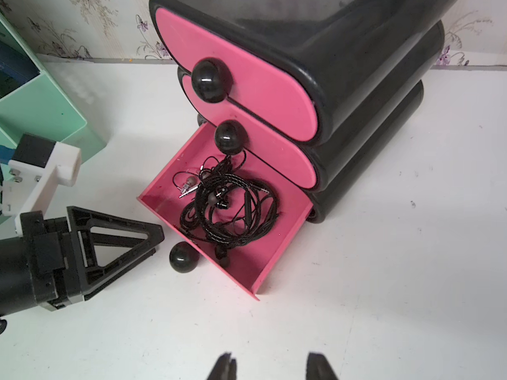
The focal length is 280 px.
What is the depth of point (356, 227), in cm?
30.7
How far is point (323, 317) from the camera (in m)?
0.270
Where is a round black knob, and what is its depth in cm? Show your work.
Pixel: (211, 79)
Edge pixels: (191, 81), (231, 81)
Size in pixels = 231 - 191 = 40 px
True size: about 2.9 cm
Depth = focal length * true size / size in pixels = 280 * 2.9 / 40 = 20.3 cm
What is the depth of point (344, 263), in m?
0.291
